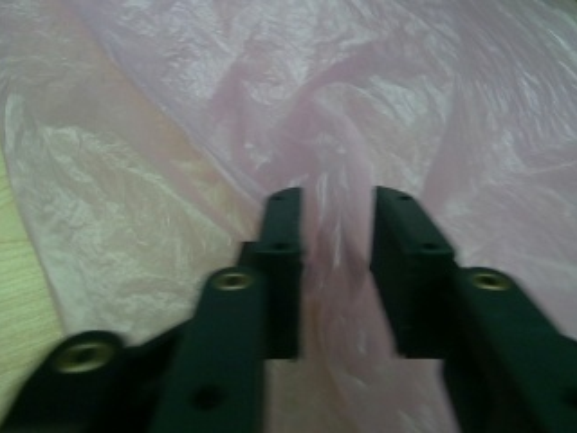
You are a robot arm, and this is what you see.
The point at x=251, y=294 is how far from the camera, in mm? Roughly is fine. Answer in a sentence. The distance between the lens and the point at x=251, y=294 is 69 millimeters.
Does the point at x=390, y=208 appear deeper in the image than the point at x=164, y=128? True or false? False.
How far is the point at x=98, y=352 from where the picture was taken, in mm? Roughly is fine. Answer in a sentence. The depth at the point at x=98, y=352 is 61 millimeters.
